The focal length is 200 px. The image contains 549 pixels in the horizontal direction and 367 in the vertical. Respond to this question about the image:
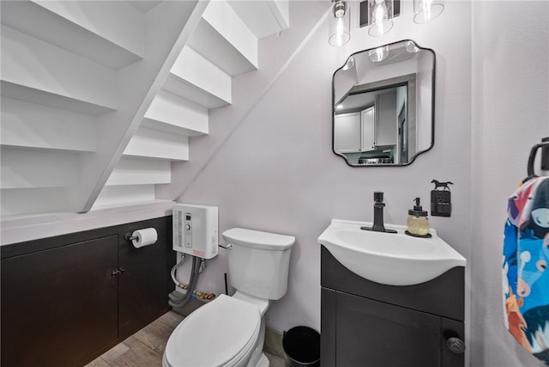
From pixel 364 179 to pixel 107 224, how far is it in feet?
5.67

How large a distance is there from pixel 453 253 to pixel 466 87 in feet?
2.60

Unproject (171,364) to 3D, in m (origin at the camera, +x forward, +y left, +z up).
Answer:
(0.83, 0.42, -0.75)

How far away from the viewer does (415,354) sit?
2.51 ft

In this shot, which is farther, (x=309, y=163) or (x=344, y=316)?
(x=309, y=163)

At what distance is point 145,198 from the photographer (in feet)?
6.10

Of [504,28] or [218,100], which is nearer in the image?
[504,28]

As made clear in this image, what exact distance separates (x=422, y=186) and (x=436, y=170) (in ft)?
0.33

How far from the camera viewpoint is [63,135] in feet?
3.48

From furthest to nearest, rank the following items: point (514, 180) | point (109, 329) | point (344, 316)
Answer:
1. point (109, 329)
2. point (344, 316)
3. point (514, 180)

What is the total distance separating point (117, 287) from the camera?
1.44 meters

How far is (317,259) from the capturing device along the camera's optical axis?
1.30 m

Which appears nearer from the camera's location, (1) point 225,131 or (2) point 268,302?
(2) point 268,302

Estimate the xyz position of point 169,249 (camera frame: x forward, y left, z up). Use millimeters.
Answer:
(1830, 955, -601)

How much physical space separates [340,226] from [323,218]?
0.50 feet

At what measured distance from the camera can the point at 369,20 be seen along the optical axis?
111 cm

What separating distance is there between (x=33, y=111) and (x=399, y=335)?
192 cm

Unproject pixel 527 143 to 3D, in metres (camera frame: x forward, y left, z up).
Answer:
(0.64, -0.80, 0.13)

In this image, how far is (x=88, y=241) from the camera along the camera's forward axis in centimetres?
130

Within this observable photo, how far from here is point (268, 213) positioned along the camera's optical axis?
57.3 inches

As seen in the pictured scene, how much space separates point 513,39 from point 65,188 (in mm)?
2374

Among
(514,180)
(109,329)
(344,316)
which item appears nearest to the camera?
(514,180)

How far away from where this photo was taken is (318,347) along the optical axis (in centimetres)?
128
